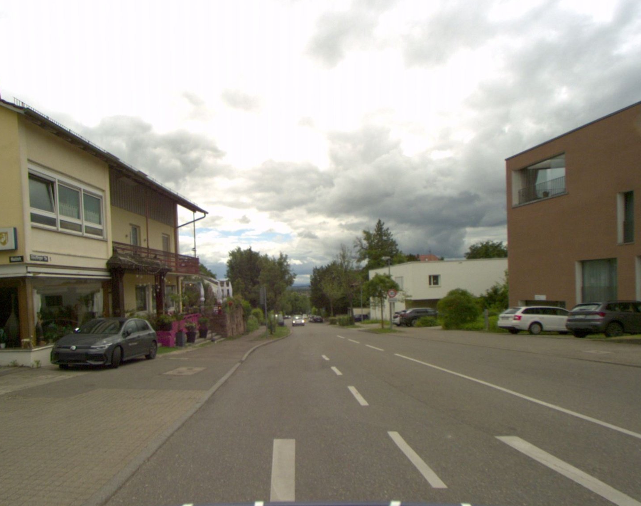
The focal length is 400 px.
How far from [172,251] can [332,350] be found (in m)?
12.7

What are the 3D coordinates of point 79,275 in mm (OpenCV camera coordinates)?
(-8095, 708, 12400)

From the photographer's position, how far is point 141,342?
39.2ft

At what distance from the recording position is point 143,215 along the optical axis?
20489mm

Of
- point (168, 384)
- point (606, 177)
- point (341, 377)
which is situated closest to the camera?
point (168, 384)

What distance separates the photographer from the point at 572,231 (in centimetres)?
2552

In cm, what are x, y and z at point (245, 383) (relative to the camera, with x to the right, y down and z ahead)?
(-179, 305, 898)

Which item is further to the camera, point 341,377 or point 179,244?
point 179,244

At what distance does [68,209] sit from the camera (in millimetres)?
12903

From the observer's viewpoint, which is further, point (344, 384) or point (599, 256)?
point (599, 256)

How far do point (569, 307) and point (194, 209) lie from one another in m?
22.4

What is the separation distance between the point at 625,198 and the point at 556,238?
398 cm

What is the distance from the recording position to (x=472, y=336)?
23.2 m

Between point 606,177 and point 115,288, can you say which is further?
point 606,177

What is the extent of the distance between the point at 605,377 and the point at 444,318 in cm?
1978

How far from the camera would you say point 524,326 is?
70.3 ft

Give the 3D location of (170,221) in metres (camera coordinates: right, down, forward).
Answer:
(-9.36, -1.90, 23.91)

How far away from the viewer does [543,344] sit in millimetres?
17146

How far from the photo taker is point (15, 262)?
32.4 feet

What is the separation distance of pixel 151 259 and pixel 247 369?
1170 centimetres

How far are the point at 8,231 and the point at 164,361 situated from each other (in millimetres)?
6202

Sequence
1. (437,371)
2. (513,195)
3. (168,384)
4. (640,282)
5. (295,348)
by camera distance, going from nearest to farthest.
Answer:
(168,384)
(437,371)
(295,348)
(640,282)
(513,195)

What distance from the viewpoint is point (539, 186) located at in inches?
1114
